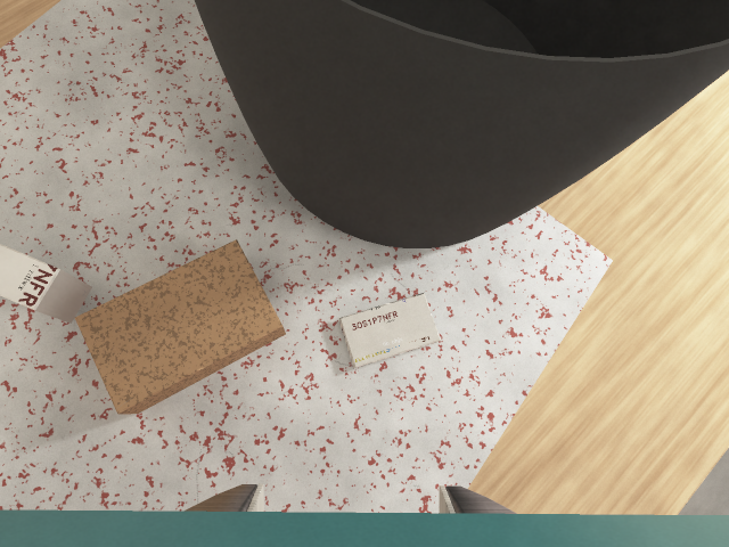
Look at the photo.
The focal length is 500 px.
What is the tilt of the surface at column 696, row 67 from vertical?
1 degree
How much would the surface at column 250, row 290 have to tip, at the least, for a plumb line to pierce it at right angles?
0 degrees
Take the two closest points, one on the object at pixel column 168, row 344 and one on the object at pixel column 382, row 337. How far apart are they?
3.3cm
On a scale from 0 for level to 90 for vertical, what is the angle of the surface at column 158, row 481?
0 degrees
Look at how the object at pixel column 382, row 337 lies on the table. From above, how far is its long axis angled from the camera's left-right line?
18 degrees
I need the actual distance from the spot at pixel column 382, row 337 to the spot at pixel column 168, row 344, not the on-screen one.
12.1cm
